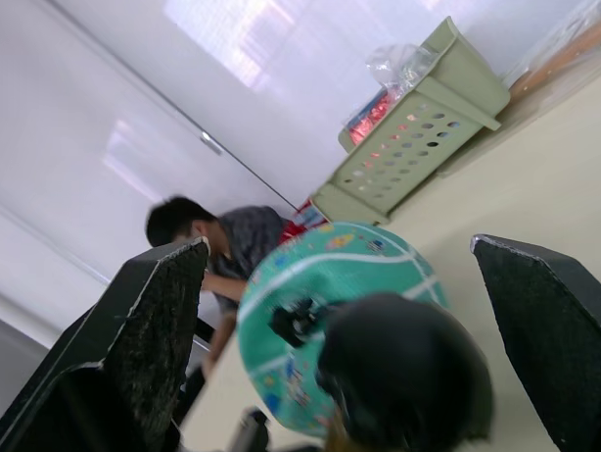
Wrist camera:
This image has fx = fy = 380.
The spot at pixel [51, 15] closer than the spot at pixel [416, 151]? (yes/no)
no
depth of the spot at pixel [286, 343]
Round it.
31 cm
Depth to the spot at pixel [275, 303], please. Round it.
31 cm
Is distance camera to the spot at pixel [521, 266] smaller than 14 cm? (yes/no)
yes
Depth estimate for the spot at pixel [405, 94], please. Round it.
48 cm
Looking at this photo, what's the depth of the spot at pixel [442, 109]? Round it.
49 cm
